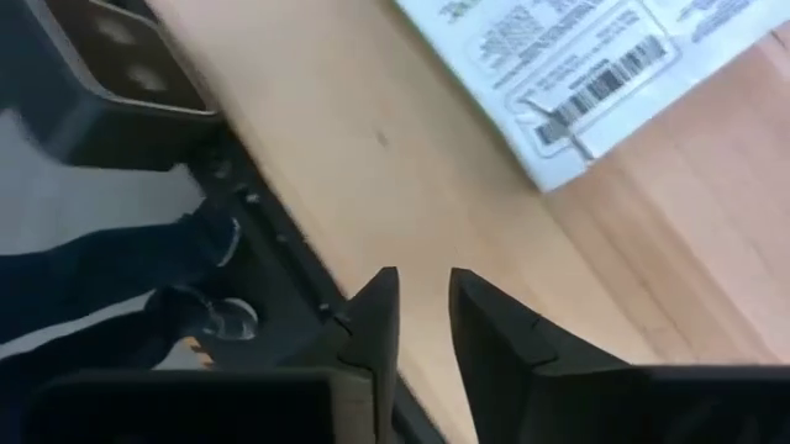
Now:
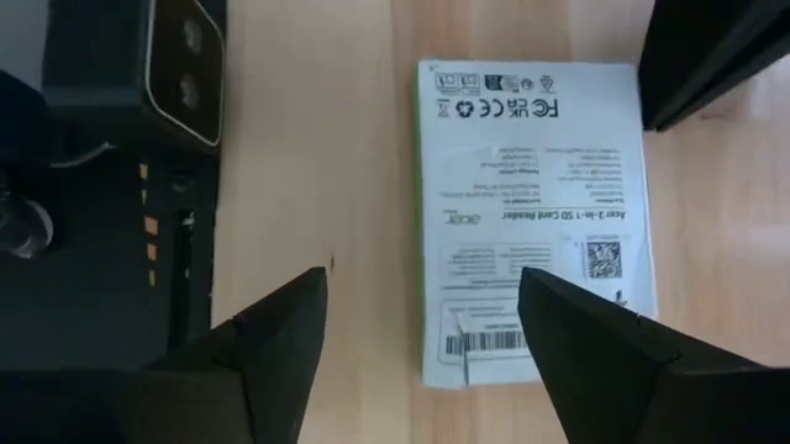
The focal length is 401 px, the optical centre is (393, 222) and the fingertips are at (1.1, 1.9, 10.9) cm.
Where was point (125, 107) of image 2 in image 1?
[99, 117]
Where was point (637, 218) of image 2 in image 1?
out of view
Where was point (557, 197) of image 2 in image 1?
out of view
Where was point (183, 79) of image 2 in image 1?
[133, 70]
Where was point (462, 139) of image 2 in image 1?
out of view
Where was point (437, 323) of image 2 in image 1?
[515, 124]
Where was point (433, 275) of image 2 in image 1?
[478, 81]
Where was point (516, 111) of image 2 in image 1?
out of view
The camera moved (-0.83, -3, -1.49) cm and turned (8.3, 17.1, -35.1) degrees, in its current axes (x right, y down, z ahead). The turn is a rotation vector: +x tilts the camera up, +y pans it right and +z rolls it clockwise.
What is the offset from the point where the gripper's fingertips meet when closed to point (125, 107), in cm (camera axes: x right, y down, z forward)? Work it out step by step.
Match in image 1: (99, 117)
Lens distortion: small
With the camera's turn undone = (99, 117) rotated by (-8.3, -17.1, 35.1) degrees = (35, -64)
Shift in y = -64 - 107 = -171 px
Pixels from centre = -64 - 222 = -286 px
Depth = (focal length * move down - pixels from centre * move ahead) / shift = (401 * (-3) - (-286) * (-1.49)) / (-171) = (-1203 - 426.14) / (-171) = -1629.14 / (-171) = 9.5 cm
Right of the camera = (x - centre x) * depth / focal length = (125 - 393) * 9.5 / 401 = -6.3 cm
Down from the camera = (y - centre y) * depth / focal length = (107 - 222) * 9.5 / 401 = -2.7 cm
Offset = (right, down, depth) - fingertips = (-6.3, -2.7, 9.5) - (1.1, 1.9, 10.9) = (-7.4, -4.6, -1.4) cm
Would closing now pinch that exact spot? no
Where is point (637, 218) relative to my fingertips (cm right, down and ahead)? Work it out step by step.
Match in image 1: out of view, so can't triangulate
Depth by eye: about 14.1 cm
Right of the camera = (x - centre x) * depth / focal length = (637 - 393) * 14.1 / 401 = 8.6 cm
Down from the camera = (y - centre y) * depth / focal length = (218 - 222) * 14.1 / 401 = -0.1 cm
Offset = (right, down, depth) - fingertips = (8.6, -0.1, 14.1) - (1.1, 1.9, 10.9) = (7.5, -2.0, 3.2) cm
Would closing now pinch that exact spot? no
